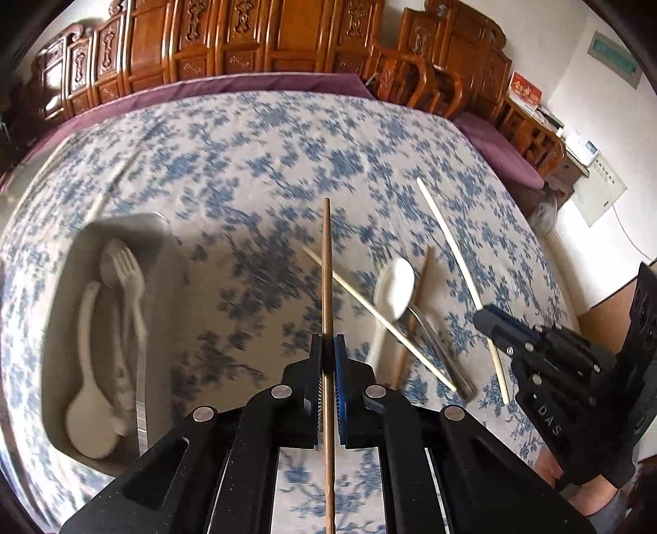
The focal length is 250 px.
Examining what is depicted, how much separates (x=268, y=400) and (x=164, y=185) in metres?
0.31

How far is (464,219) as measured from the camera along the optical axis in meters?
0.32

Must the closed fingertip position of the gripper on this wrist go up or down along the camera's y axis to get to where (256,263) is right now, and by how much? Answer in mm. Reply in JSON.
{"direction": "up", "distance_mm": 50}

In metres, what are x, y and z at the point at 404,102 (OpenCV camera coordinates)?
(0.242, -0.562, 0.634)

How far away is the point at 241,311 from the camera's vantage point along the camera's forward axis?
0.20 meters

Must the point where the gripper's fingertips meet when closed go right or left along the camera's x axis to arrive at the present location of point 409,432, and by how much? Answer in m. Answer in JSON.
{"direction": "right", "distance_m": 0.023}

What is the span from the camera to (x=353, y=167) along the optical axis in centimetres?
32.4

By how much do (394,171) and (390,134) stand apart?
4.96 inches

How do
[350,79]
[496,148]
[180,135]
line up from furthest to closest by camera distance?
[350,79] > [496,148] > [180,135]

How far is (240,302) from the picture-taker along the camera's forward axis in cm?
20.8

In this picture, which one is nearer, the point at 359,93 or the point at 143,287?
the point at 143,287

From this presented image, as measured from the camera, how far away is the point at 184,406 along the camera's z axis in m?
0.16

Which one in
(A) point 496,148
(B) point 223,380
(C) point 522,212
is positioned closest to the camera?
(B) point 223,380

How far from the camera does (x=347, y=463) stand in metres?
0.16

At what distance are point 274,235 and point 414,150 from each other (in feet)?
1.02

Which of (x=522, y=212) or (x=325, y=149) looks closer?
(x=325, y=149)

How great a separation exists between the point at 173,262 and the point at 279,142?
9.68 inches

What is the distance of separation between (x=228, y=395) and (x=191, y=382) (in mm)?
33

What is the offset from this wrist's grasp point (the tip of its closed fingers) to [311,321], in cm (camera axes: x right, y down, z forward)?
(-1.4, 0.1, 8.1)

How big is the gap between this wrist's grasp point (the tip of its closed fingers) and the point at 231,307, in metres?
0.11

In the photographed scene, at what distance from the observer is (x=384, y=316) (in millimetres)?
223

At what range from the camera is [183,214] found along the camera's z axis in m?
0.24

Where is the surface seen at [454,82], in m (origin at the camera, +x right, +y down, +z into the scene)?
(0.382, -0.594, 0.515)

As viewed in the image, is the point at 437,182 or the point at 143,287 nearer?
the point at 143,287

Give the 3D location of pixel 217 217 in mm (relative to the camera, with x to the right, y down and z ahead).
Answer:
(-119, -67, 247)

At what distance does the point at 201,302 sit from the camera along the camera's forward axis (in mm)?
201

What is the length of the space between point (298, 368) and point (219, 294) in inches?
5.63
